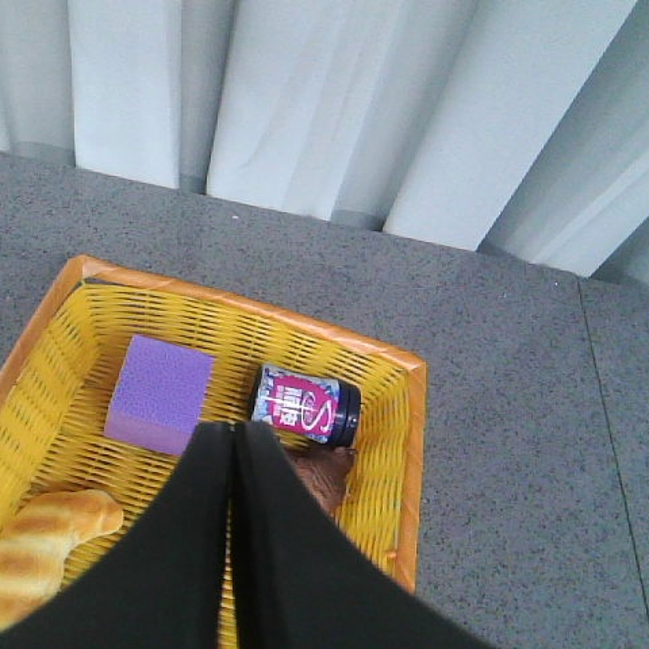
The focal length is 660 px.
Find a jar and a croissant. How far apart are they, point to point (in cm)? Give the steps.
Jar: at (307, 406), depth ≈ 48.7 cm
Croissant: at (47, 534), depth ≈ 41.1 cm
Offset in the image plane ≈ 18.1 cm
Depth offset = 48.7 - 41.1 = 7.6 cm
Total distance = sqrt(offset in the image plane^2 + depth offset^2) = sqrt(18.1^2 + 7.6^2) = 19.6 cm
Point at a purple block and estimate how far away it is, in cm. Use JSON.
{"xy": [158, 394], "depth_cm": 45.2}
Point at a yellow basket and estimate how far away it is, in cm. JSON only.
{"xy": [406, 406], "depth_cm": 49.3}
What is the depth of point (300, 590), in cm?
6.4
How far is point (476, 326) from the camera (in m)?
0.617
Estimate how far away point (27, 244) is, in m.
0.583
